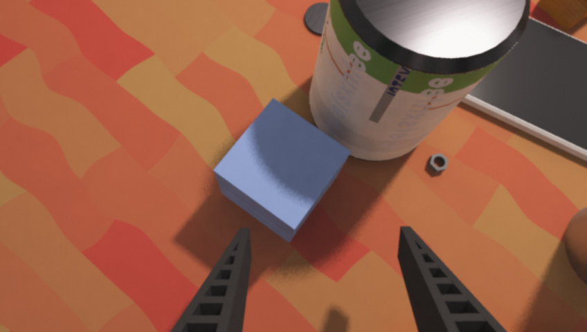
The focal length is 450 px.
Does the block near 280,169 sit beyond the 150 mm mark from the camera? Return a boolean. true
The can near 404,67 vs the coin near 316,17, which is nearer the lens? the can
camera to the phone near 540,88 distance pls 271 mm
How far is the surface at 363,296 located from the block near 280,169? 85 mm
